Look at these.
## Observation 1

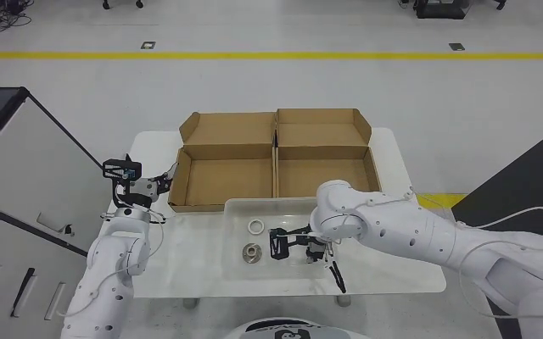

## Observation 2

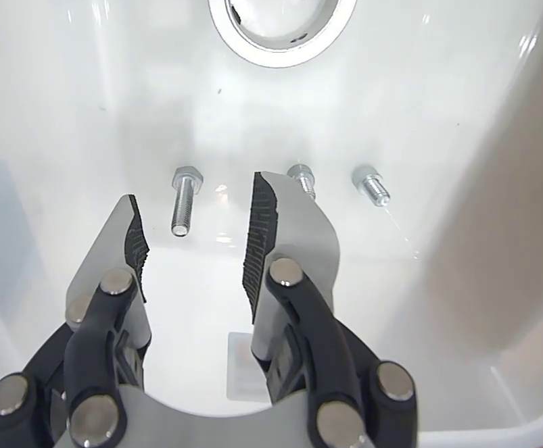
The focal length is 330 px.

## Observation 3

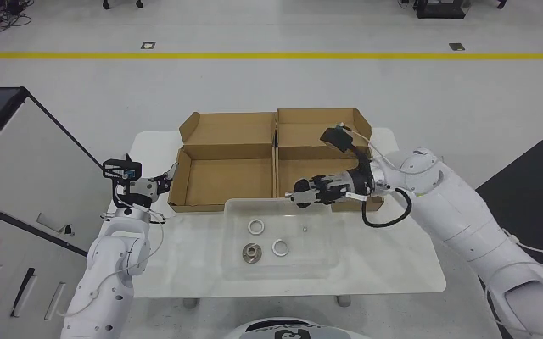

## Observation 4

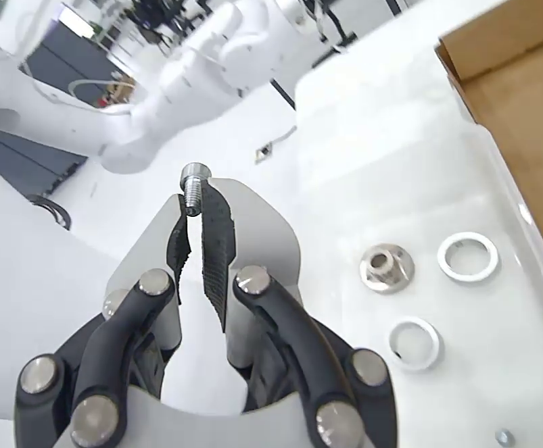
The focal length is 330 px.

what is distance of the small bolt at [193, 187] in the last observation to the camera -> 125 millimetres
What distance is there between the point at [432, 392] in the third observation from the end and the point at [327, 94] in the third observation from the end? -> 136 millimetres
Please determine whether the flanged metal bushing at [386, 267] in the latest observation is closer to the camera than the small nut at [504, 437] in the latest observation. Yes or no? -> no
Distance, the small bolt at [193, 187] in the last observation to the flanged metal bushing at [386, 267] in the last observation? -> 284 millimetres
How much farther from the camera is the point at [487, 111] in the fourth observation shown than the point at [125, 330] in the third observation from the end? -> 315 millimetres
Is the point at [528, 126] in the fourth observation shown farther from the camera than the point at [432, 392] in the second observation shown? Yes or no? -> yes
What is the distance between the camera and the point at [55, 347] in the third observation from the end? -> 73 millimetres
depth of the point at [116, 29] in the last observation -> 4207 millimetres
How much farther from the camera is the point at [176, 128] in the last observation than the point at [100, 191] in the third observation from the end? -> 343 millimetres
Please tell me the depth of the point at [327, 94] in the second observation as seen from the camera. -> 138 millimetres
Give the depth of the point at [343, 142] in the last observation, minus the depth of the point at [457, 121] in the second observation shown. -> 370 millimetres
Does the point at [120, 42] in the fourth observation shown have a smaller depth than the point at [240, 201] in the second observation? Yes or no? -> no
